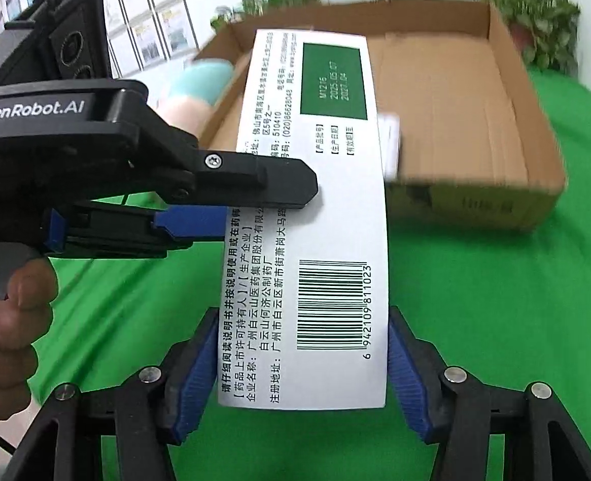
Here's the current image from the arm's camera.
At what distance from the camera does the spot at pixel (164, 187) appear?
From where the picture was taken, the spot at pixel (164, 187) is about 0.088 m away.
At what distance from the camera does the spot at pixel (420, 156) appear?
From where the picture was taken, the spot at pixel (420, 156) is about 0.280 m away.
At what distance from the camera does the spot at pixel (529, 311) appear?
From where the picture was taken, the spot at pixel (529, 311) is about 0.167 m away.
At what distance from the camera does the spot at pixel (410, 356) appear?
From where the picture was taken, the spot at pixel (410, 356) is about 0.087 m away.
